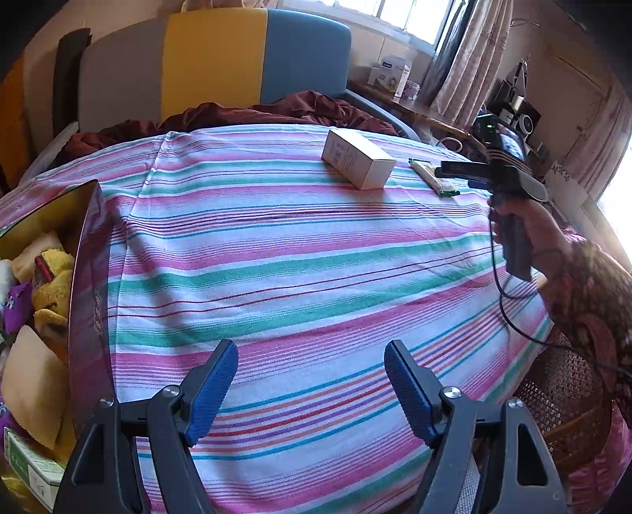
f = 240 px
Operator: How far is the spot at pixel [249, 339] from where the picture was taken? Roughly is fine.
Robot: Depth: 6 inches.
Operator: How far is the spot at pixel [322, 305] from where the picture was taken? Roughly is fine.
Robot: Depth: 7 inches.
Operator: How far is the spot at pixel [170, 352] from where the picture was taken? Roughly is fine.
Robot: Depth: 5 inches.
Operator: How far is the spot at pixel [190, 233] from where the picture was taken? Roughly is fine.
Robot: Depth: 8 inches.
